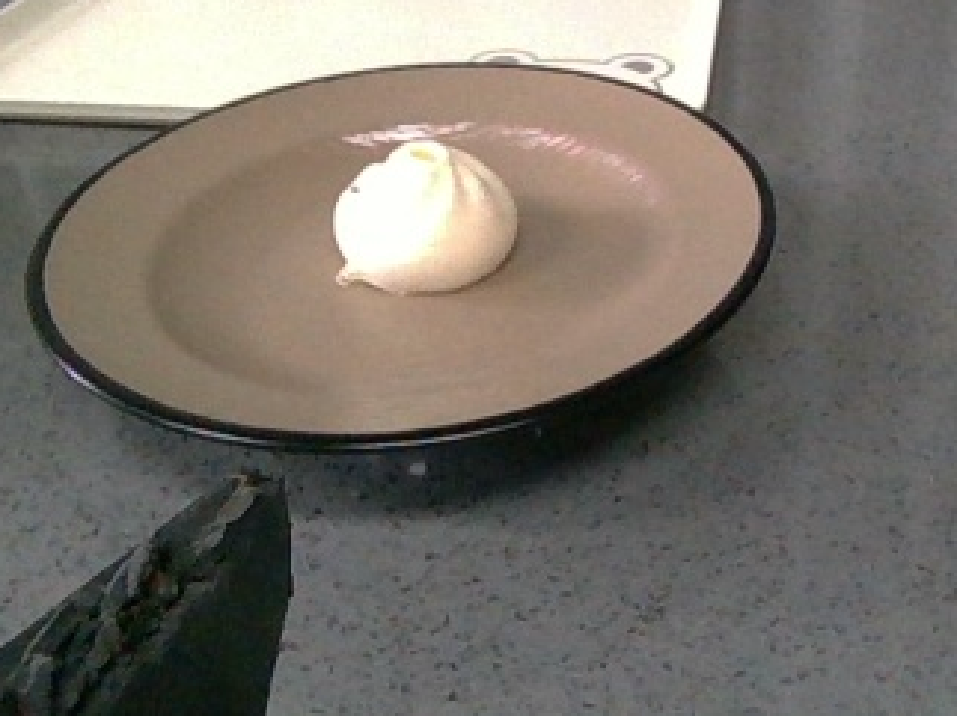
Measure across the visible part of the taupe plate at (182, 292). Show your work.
Real size ≈ 21.5 cm
Edges: (28, 293), (770, 222)
Apparent size = √((770 - 28)² + (293 - 222)²) = 745 px
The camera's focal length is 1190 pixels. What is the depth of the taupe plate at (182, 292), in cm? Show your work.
Distance = focal length × real size / apparent size = 1190 × 21.5 / 745 = 34.3 cm
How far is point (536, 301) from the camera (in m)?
0.376
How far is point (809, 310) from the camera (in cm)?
40.9
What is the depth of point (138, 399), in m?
0.291
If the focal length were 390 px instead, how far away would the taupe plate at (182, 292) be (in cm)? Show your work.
Distance = focal length × real size / apparent size = 390 × 21.5 / 745 = 11.3 cm
